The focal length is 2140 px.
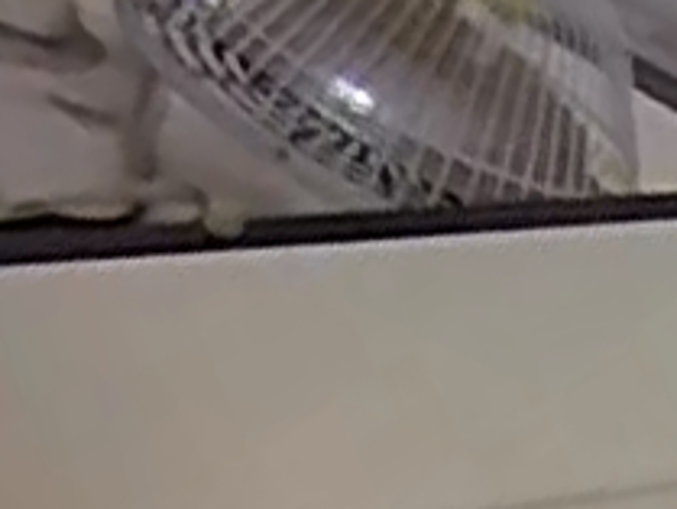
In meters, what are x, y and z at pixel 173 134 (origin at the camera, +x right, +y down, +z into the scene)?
(-0.065, -0.047, 0.841)

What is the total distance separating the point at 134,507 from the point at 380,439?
0.068 metres

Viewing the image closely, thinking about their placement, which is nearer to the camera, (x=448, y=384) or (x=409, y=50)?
(x=448, y=384)

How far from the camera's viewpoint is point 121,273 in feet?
1.690

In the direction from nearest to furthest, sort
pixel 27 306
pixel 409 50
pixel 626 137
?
1. pixel 27 306
2. pixel 409 50
3. pixel 626 137

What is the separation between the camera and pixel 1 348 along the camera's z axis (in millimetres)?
514

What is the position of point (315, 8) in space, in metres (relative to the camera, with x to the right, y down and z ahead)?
(-0.007, -0.079, 0.689)

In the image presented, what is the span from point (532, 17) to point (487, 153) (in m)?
0.051

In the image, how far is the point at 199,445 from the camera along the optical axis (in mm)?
548

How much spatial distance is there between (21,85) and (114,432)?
19.8cm

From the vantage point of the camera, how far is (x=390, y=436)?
567 millimetres

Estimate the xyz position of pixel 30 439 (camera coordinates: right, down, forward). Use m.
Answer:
(-0.076, 0.046, 0.529)

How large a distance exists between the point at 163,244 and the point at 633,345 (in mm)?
144

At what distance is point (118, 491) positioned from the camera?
545 mm

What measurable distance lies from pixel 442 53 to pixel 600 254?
0.471 ft

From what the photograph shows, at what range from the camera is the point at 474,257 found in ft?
1.831

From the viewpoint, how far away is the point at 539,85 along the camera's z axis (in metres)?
0.721

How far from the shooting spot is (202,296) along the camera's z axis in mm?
529

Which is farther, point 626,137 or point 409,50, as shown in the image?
point 626,137

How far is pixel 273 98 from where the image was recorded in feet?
2.190

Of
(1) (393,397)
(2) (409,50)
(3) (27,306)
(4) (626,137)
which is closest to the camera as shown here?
(3) (27,306)

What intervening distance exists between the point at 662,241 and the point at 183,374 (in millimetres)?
138
